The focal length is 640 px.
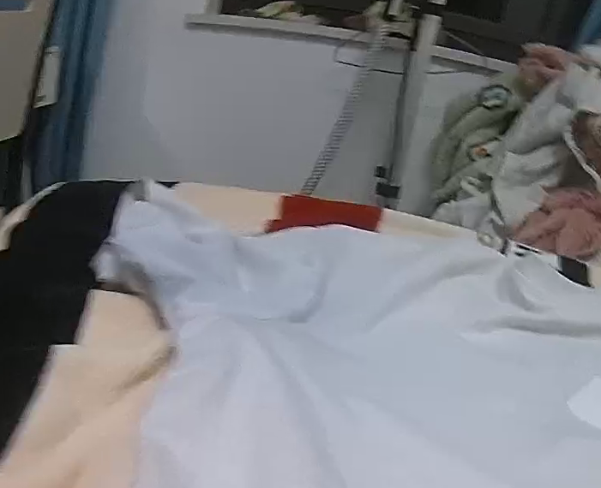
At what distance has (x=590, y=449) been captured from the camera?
318 mm

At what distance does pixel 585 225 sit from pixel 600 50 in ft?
1.299

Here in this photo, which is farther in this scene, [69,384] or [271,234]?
[271,234]

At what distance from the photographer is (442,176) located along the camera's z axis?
4.997 feet

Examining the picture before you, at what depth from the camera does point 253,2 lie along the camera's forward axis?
1786 mm

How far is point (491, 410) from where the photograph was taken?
0.348 m

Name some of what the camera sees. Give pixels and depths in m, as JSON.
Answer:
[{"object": "pale blue T-shirt", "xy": [414, 425], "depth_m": 0.327}, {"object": "cream blanket", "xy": [46, 459], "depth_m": 0.244}]

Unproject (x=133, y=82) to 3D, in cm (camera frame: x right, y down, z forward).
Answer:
(-50.1, -48.7, 181.0)

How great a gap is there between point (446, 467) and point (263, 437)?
0.312 ft

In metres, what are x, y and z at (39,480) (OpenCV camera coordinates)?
(-0.109, 0.086, 0.231)

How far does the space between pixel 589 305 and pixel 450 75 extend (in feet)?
3.929

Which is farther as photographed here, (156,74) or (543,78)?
(156,74)

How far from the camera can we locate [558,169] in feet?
3.884

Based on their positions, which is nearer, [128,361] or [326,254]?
[128,361]

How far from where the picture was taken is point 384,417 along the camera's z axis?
0.326 metres

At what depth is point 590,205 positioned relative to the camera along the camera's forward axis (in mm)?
1154

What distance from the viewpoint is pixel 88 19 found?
169.9cm

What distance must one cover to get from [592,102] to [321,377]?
1018mm
